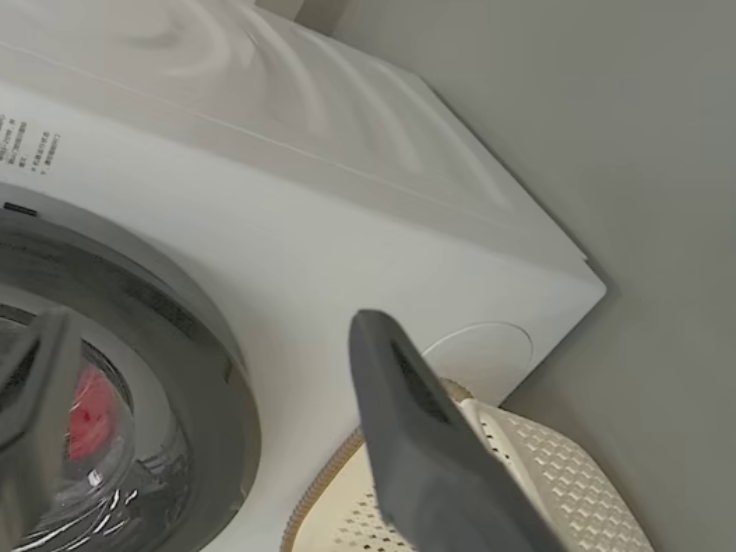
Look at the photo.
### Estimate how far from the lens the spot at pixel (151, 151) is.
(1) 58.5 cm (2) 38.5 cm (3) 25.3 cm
2

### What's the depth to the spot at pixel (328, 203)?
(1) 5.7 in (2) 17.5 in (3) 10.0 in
2

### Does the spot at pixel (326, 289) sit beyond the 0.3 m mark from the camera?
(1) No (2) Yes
2

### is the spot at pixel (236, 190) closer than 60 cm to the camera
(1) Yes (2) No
1

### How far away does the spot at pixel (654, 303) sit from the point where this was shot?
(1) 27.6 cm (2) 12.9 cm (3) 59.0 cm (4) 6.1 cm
3

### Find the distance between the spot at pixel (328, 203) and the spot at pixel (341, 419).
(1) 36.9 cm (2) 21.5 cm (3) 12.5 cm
2

